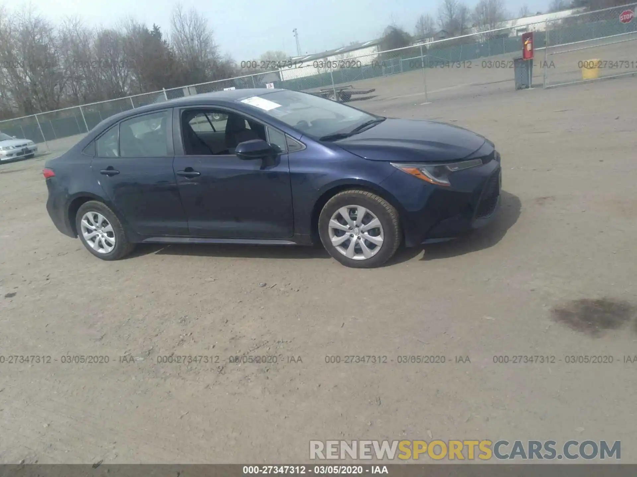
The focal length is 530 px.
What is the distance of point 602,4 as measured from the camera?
4681cm

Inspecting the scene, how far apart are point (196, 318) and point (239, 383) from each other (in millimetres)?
1119

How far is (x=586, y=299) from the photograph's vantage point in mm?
3754

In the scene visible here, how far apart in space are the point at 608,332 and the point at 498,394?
929mm

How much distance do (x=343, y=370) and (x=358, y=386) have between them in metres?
0.20

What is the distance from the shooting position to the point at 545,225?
5.11 m

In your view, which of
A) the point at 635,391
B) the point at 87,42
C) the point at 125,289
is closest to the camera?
the point at 635,391

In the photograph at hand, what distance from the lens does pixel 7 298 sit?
221 inches

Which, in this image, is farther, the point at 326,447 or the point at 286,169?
the point at 286,169

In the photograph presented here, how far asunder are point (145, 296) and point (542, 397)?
142 inches

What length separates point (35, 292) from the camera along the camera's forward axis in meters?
5.67

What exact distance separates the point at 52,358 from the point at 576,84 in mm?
16432

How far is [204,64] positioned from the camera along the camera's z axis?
5112 centimetres

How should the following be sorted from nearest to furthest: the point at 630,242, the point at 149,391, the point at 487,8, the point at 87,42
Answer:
the point at 149,391, the point at 630,242, the point at 87,42, the point at 487,8

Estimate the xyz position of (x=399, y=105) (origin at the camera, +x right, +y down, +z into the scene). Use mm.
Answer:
(3040, -4993, 19984)

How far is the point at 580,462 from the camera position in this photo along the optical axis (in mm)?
2539

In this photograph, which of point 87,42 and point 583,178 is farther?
point 87,42

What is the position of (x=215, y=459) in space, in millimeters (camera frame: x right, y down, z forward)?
(-566, 1215, 2920)

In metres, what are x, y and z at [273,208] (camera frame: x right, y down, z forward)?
(-0.42, -0.28, 4.94)

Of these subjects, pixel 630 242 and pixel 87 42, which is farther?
pixel 87 42

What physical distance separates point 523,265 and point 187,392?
9.23ft

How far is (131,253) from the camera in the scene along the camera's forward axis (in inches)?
251

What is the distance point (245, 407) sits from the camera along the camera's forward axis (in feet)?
10.8
